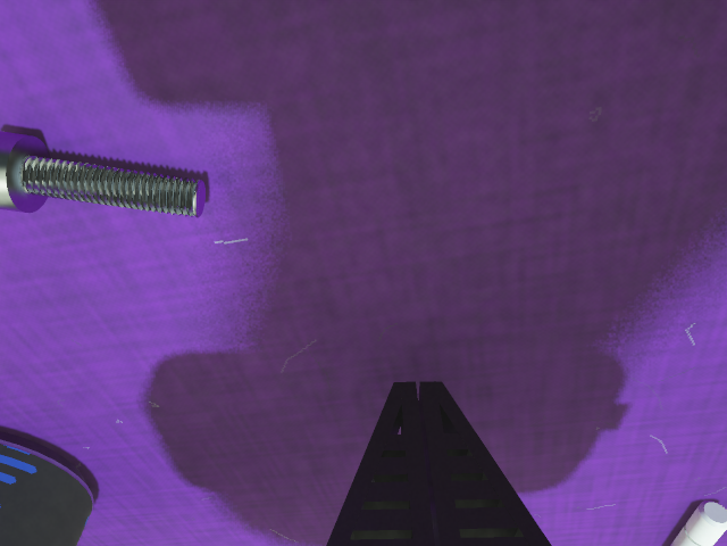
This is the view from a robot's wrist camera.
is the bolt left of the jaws Yes
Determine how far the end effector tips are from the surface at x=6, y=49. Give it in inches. 3.6
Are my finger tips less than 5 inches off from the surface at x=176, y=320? Yes
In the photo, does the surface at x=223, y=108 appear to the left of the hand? Yes
